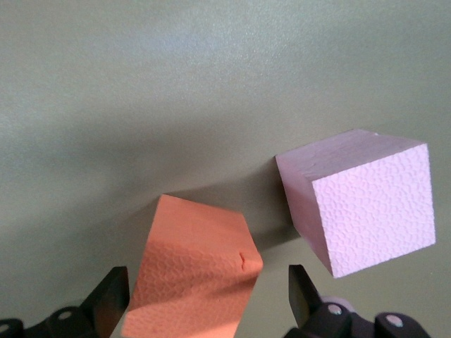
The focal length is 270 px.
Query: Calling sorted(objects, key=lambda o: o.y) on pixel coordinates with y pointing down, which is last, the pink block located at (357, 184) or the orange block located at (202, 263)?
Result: The orange block.
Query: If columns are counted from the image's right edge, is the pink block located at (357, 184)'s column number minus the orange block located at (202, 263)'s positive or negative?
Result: Negative.
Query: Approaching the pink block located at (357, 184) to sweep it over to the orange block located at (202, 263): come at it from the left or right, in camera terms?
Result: Right.
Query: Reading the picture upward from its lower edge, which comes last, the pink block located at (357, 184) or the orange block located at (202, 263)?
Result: The pink block.
